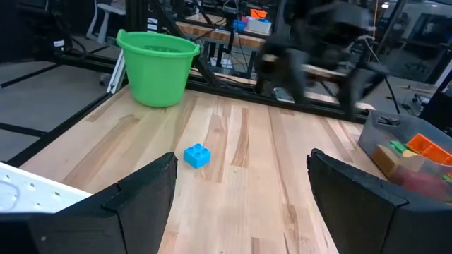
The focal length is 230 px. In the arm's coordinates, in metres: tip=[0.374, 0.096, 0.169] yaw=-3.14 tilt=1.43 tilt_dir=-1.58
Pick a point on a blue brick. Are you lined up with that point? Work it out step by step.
Blue brick: at (196, 154)
Where the gripper would land, going straight down: below the image
Error right in the image ≈ -0.037 m
Error up in the image ≈ 0.212 m
Image right, in the arm's axes = (cos(yaw), sin(yaw)) = (cos(-3.14), sin(-3.14)) = (-1.000, -0.002)
Image up, in the arm's axes = (-sin(yaw), cos(yaw)) = (0.002, -1.000)
Move = error right × image right + error up × image up = -0.037 × (-1.000, -0.002) + 0.212 × (0.002, -1.000) = (0.037, -0.212) m
New position = tip + move = (0.374, 0.096) + (0.037, -0.212) = (0.411, -0.116) m
Length of the move = √(0.037² + (-0.212)²) = 0.215 m
Lined up (within 0.02 m)? 0.215 ≥ 0.02, so no
